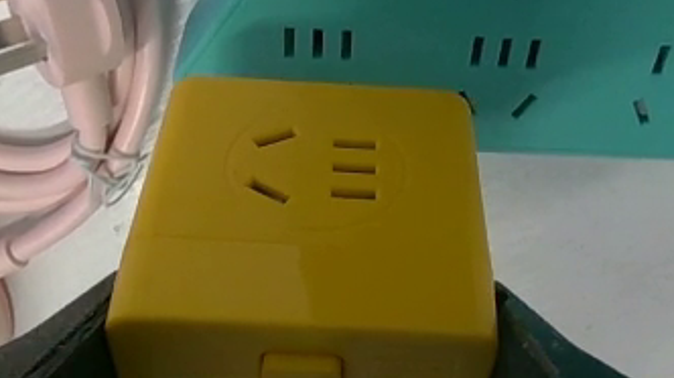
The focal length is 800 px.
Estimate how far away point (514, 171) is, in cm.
23.0
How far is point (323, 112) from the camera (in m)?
0.149
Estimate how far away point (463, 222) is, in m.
0.132
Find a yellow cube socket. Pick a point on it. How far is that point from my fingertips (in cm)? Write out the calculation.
Where the fingertips would meet: at (314, 295), depth ≈ 14.9 cm
Yellow cube socket: at (299, 297), depth ≈ 11.9 cm
Ahead = object depth − fingertip depth = 11.9 − 14.9 = -3.0 cm
Right of the fingertips ≈ -0.1 cm
Down from the fingertips ≈ -0.3 cm
Distance = √(ahead² + right² + down²) = √((-3.0)² + (-0.1)² + (-0.3)²) = 3.0 cm
